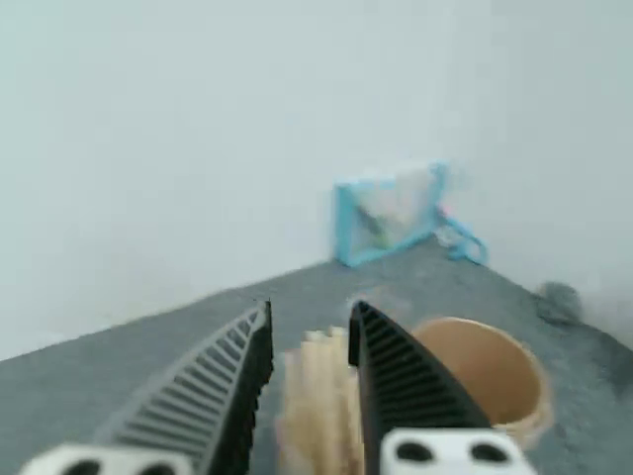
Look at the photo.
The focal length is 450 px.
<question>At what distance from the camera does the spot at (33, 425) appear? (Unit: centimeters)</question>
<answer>30.8 centimeters</answer>
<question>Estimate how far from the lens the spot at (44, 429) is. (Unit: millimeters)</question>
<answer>306 millimeters</answer>
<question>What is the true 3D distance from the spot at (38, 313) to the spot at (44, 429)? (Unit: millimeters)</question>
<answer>124 millimeters</answer>
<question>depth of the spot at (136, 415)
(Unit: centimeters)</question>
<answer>8.0 centimeters</answer>
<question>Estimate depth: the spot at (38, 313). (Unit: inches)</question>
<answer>15.6 inches</answer>
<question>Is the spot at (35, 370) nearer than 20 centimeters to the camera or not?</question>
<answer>No</answer>
